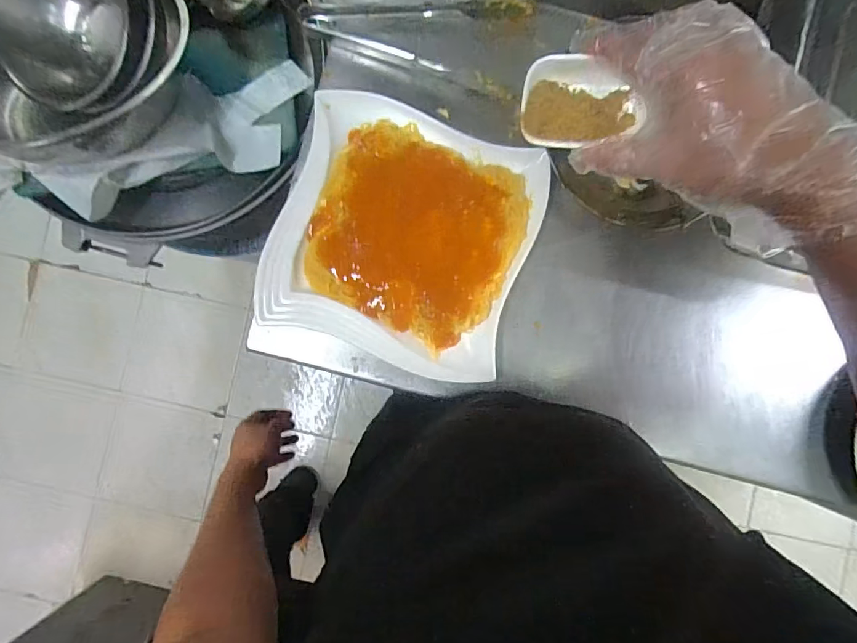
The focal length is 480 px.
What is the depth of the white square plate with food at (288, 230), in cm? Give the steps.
Opposite edges: (284, 202), (518, 276)
Real size ≈ 26.7 cm
Size in pixels = sqrt((518 - 284)^2 + (276 - 202)^2) = 245 px
Depth = focal length * real size / size in pixels = 480 * 26.7 / 245 = 52.3 cm
